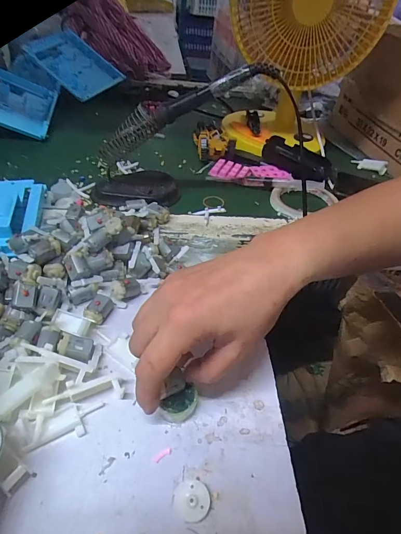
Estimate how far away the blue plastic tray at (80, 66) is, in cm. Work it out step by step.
Edge pixels: (23, 47), (125, 78)
Physical size ≈ 21.6 cm
Size in the image = √((125 − 23)² + (78 − 47)²) = 107 px
Focal length ≈ 340 px
Depth = focal length × physical size ÷ size in the image = 340 × 21.6 ÷ 107 = 68.6 cm
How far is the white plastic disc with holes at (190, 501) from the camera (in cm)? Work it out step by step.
Edge pixels: (192, 479), (192, 523)
Physical size ≈ 3.0 cm
Size in the image = 523 − 479 = 44 px
Depth = focal length × physical size ÷ size in the image = 340 × 3.0 ÷ 44 = 23.2 cm
